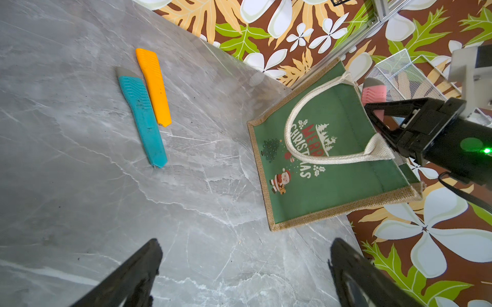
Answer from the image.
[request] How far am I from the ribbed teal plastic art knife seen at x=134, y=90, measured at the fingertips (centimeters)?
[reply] 27.4
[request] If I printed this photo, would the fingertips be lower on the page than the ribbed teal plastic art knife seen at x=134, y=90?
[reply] yes
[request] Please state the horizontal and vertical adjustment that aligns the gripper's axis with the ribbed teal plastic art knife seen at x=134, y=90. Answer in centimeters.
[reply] 16.8 left, 4.9 up
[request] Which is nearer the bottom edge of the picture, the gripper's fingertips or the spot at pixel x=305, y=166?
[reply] the gripper's fingertips
